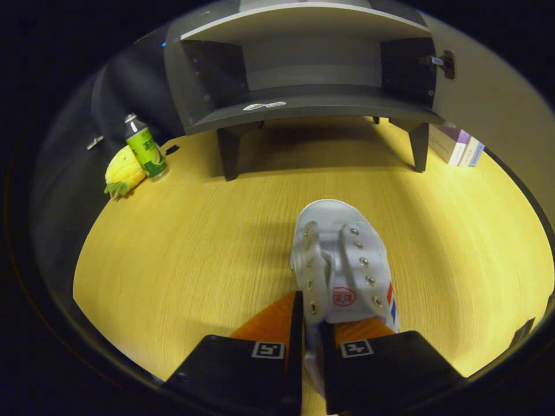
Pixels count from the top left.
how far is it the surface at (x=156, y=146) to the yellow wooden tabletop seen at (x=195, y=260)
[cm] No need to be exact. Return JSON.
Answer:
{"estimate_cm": 32}
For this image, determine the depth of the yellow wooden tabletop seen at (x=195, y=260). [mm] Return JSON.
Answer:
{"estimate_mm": 216}
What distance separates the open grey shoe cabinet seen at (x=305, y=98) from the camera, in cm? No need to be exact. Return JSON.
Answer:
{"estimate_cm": 23}
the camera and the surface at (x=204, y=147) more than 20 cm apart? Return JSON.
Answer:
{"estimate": true}
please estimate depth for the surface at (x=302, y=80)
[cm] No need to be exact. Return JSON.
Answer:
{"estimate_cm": 37}
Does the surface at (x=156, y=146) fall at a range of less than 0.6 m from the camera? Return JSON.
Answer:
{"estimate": true}
